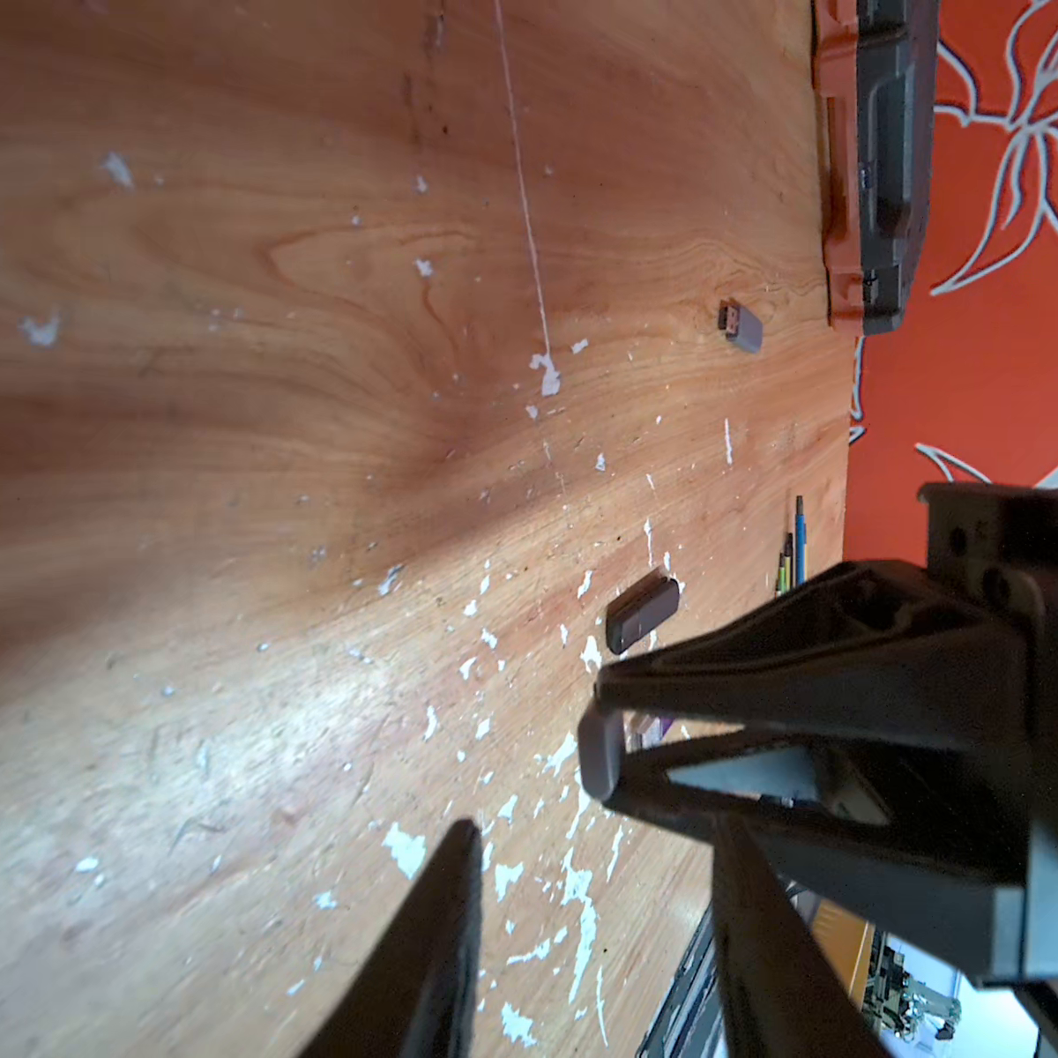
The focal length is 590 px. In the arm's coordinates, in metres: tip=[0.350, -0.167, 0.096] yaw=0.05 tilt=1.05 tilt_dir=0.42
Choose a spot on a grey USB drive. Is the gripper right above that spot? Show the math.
Grey USB drive: pixel (741, 325)
Where the gripper would land: (308, 719)
Error right in the picture ~ 0.255 m
Error up in the picture ~ 0.110 m
Picture right, in the arm's axes = (cos(yaw), sin(yaw)) = (cos(0.05), sin(0.05)) = (0.999, 0.050)
Picture up, in the arm's axes = (-sin(yaw), cos(yaw)) = (-0.050, 0.999)
Move = error right * picture right + error up * picture up = 0.255 * (0.999, 0.050) + 0.110 * (-0.050, 0.999) = (0.249, 0.123) m
New position = tip + move = (0.350, -0.167) + (0.249, 0.123) = (0.599, -0.044) m
Length of the move = sqrt(0.249**2 + 0.123**2) = 0.278 m
Lined up (within 0.02 m)? 0.278 >= 0.02, so no
